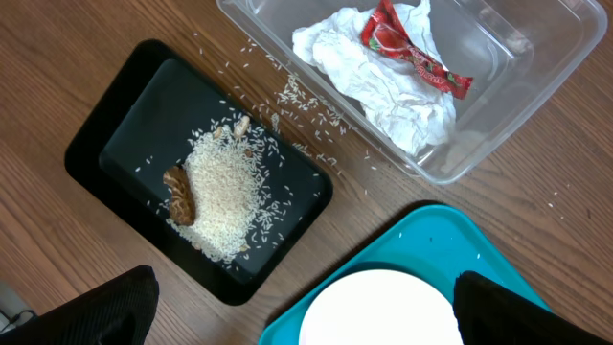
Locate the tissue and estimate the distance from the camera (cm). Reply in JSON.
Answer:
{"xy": [383, 87], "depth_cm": 31.1}

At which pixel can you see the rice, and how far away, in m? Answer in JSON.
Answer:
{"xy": [225, 187], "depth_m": 0.373}

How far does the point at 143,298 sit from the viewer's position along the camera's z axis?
0.087 m

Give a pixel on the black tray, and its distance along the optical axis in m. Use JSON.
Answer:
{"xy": [116, 135], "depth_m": 0.383}

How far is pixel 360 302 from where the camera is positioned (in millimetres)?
363

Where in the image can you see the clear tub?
[517,87]

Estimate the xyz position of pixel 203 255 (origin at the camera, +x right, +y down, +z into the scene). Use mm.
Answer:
(-130, 100, 382)

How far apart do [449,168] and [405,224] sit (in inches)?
3.51

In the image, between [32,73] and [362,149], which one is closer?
[362,149]

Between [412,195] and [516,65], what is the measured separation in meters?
0.180

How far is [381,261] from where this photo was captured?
0.362 metres

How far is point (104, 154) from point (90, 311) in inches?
15.14

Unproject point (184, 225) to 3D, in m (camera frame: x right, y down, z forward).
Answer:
(-0.152, 0.063, 0.379)

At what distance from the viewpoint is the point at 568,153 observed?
0.340 metres

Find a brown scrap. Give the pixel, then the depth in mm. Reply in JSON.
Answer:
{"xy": [180, 193], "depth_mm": 363}

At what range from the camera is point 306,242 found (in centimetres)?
37.1

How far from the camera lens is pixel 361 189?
36.2cm

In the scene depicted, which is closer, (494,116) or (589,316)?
(494,116)

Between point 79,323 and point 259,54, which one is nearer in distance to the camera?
point 79,323

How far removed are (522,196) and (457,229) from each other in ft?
0.265

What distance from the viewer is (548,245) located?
0.347 metres

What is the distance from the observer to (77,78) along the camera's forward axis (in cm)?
38.6
